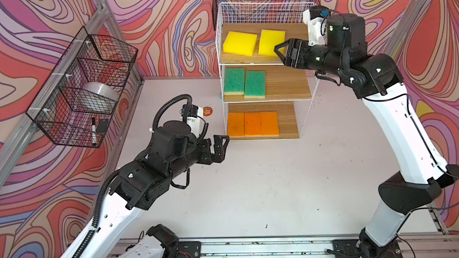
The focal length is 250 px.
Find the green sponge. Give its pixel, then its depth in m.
(234, 81), 0.852 m
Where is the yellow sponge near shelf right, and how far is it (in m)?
(235, 42), 0.718 m
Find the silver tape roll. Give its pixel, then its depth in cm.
(101, 93), 73.4 cm
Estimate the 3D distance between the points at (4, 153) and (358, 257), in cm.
95.8
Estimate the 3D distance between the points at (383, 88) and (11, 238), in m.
0.878
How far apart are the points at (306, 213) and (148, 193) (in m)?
0.578
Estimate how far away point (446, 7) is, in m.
0.846
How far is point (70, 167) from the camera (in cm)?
79.2
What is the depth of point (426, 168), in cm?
43.3
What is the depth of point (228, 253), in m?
0.758
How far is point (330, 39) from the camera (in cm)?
49.8
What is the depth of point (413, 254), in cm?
66.9
